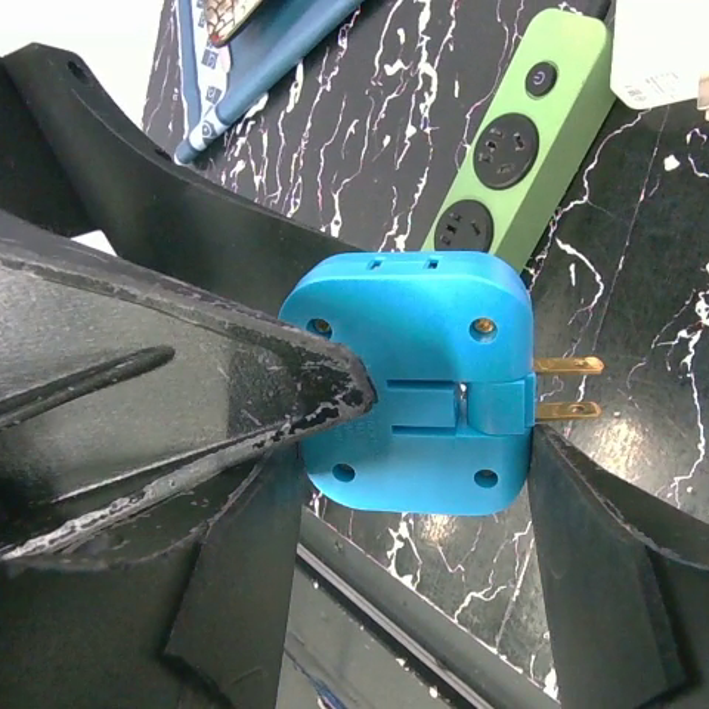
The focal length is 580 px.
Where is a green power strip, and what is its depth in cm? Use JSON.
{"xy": [553, 102], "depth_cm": 26.3}
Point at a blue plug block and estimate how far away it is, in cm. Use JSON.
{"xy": [437, 324], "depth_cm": 12.1}
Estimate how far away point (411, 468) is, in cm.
13.8
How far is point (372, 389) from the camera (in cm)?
10.8
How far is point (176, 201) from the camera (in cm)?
16.4
